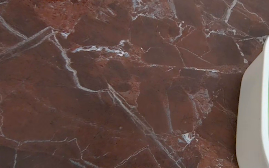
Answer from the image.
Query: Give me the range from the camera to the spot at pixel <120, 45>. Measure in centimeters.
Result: about 25.1 cm
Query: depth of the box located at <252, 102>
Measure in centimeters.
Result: about 19.4 cm
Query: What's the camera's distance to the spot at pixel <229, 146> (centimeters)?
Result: about 22.1 cm
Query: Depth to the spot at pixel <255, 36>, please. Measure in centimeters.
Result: about 28.1 cm
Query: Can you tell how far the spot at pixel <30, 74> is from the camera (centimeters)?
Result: about 22.7 cm
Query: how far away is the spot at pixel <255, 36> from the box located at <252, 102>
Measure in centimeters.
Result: about 12.5 cm
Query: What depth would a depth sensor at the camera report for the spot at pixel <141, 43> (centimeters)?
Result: about 25.5 cm
